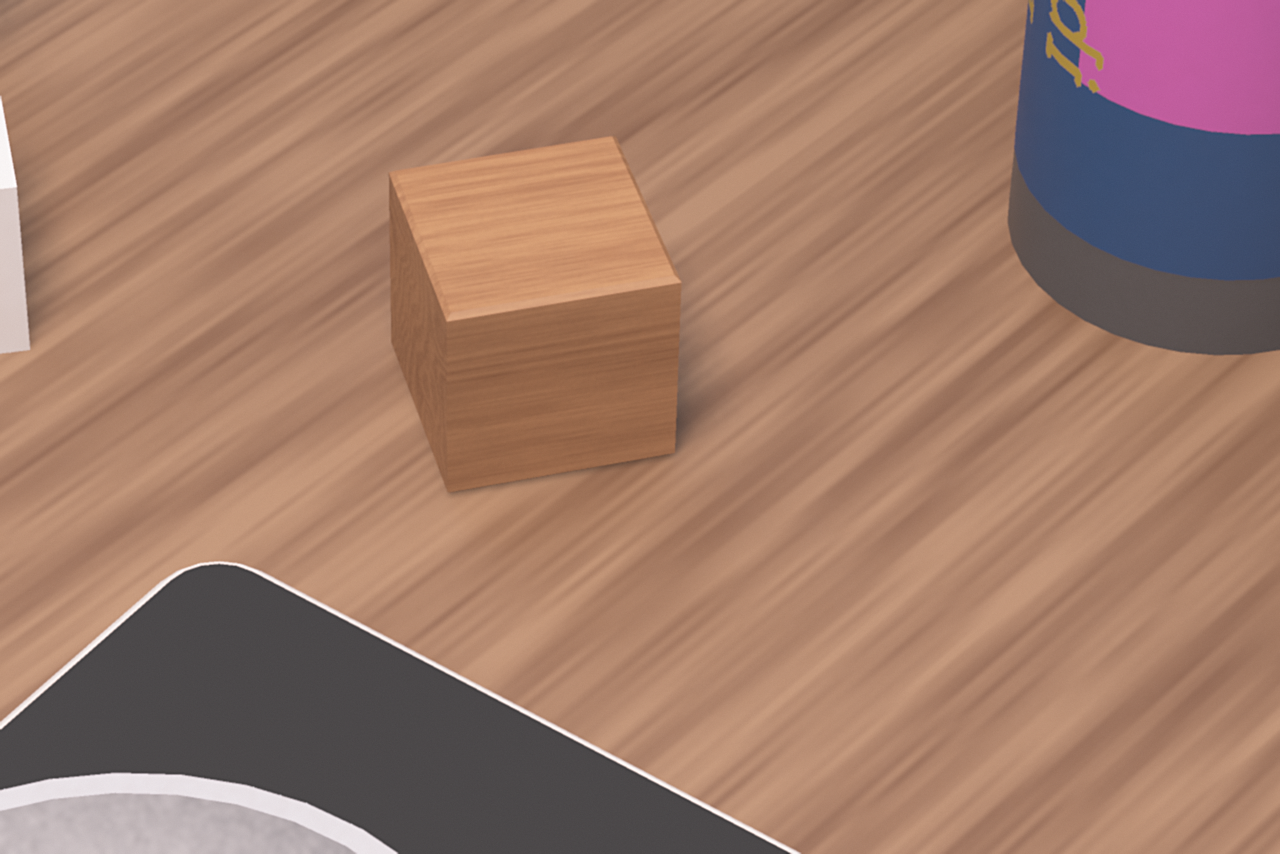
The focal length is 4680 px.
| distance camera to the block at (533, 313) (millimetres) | 664 |
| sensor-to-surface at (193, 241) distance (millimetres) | 725 |
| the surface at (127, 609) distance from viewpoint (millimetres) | 664 |
